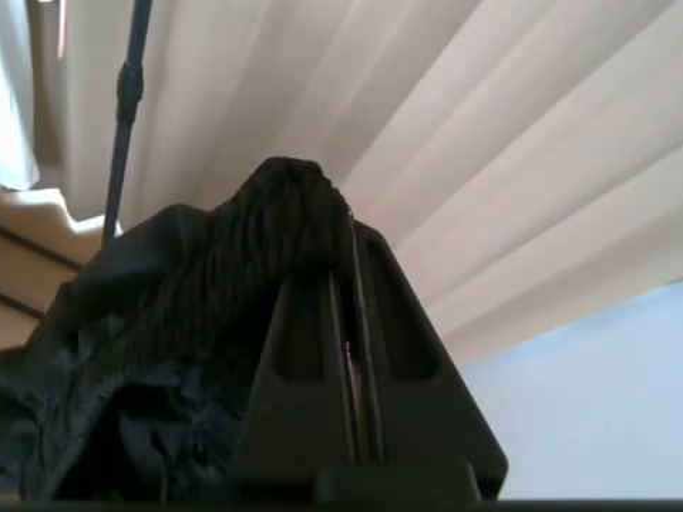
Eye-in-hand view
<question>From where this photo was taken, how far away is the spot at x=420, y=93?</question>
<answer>0.736 metres</answer>
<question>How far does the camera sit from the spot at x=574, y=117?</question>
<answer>0.728 metres</answer>
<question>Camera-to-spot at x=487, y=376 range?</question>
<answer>1.261 metres</answer>
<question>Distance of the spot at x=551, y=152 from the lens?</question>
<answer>0.787 metres</answer>
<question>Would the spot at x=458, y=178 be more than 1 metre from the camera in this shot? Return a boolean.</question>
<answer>false</answer>
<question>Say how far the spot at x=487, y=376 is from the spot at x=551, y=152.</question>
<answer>0.680 metres</answer>
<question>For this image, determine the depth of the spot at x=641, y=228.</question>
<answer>0.881 metres</answer>
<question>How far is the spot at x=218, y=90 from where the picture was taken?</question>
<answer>0.876 metres</answer>
